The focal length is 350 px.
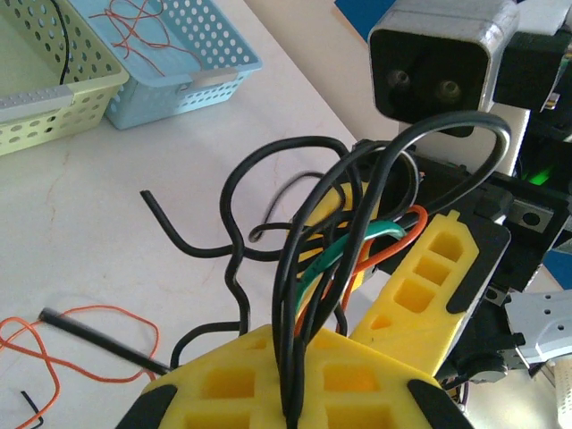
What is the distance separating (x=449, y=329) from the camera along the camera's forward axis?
0.348 ft

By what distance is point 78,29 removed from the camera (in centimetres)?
32.3

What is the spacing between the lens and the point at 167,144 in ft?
1.36

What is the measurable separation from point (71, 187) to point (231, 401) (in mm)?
328

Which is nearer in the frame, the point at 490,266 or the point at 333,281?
the point at 333,281

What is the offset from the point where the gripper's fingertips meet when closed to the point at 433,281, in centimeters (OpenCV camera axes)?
(4.9, -1.1, 2.7)

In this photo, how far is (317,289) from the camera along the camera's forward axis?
0.09 metres

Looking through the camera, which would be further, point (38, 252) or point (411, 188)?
point (38, 252)

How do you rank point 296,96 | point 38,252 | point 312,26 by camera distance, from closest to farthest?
point 38,252
point 296,96
point 312,26

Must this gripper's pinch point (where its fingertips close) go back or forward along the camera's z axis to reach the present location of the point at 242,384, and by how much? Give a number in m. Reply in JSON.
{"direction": "back", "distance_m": 0.020}

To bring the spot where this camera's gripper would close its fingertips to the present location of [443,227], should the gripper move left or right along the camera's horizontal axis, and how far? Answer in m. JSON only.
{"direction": "right", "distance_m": 0.056}

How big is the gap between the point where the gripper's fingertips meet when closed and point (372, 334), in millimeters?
30

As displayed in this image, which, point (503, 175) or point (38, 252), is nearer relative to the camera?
point (503, 175)

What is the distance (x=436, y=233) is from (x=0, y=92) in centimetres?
39.1

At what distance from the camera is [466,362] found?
39.2cm

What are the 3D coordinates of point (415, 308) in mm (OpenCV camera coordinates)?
(43, 32, 117)

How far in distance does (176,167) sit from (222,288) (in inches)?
5.93

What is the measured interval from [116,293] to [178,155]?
182mm

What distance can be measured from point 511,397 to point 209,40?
75.7 cm

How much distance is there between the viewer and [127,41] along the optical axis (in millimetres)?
453

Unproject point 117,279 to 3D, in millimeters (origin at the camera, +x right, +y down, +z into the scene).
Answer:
(-148, 57, 307)

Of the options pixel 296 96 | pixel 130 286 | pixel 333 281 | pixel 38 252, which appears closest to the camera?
pixel 333 281

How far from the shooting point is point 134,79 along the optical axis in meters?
0.32

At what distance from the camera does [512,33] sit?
0.11 meters

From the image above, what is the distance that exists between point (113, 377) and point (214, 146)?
0.29m

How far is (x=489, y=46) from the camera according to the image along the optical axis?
0.332 feet

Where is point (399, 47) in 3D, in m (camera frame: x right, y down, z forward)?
(0.038, -0.055, 0.116)
